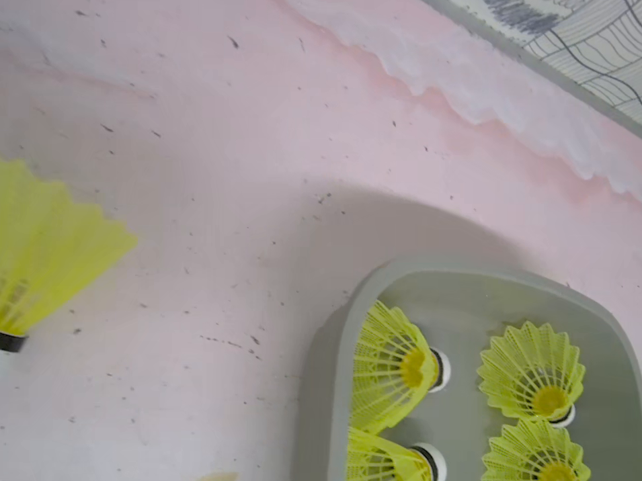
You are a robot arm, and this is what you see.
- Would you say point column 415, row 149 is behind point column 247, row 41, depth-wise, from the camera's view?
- yes
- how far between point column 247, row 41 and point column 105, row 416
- 8.2 inches
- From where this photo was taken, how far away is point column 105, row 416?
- 7.4 inches
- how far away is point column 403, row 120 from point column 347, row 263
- 4.6 inches
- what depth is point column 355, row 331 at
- 7.6 inches
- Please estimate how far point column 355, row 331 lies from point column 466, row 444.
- 6.1 inches
